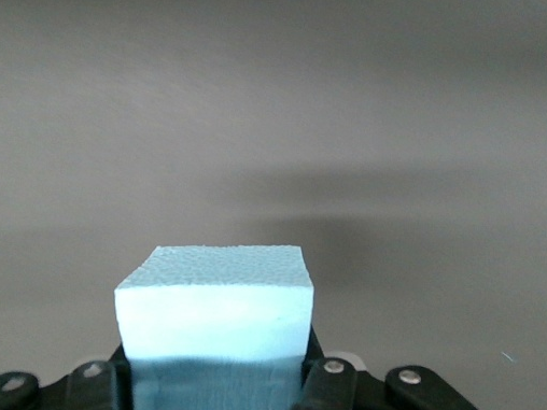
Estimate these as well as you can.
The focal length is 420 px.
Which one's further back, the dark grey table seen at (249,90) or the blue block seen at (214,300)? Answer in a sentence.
Comparing how far the dark grey table seen at (249,90) and the blue block seen at (214,300) are from the camera, the farther is the dark grey table.
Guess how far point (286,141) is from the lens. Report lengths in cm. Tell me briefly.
Point (286,141) has a depth from the camera of 36.4 centimetres.
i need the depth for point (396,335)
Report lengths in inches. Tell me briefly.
The camera is separated from point (396,335) by 16.0 inches.
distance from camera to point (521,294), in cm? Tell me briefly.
The camera sees point (521,294) at a depth of 40.4 centimetres.
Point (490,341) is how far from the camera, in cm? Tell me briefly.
The z-distance from the camera to point (490,341) is 41.3 centimetres.
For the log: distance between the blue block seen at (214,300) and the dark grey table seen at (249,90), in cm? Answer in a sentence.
The straight-line distance between the blue block seen at (214,300) and the dark grey table seen at (249,90) is 26.9 centimetres.
